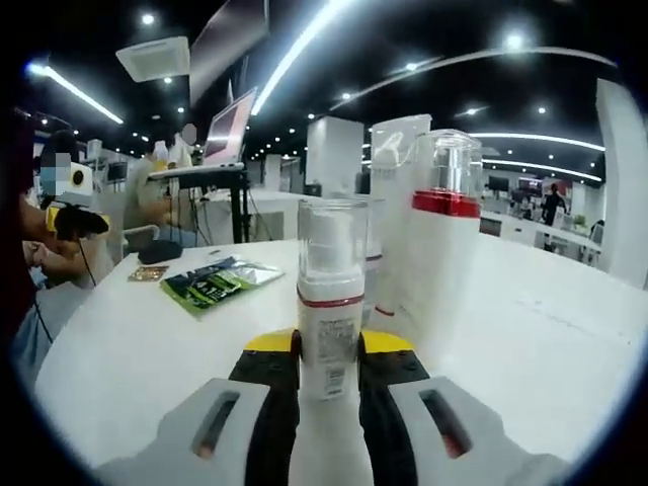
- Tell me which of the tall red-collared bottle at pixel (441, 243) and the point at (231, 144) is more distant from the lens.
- The point at (231, 144), by depth.
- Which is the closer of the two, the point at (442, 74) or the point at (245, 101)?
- The point at (245, 101) is in front.
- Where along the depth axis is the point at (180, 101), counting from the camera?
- It's 2.66 metres away.
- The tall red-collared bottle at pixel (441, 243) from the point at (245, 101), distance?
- 0.66 metres
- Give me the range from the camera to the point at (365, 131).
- The depth is 4.82 metres.
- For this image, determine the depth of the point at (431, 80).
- Around 2.40 metres.
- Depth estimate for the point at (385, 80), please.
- About 2.68 metres from the camera.
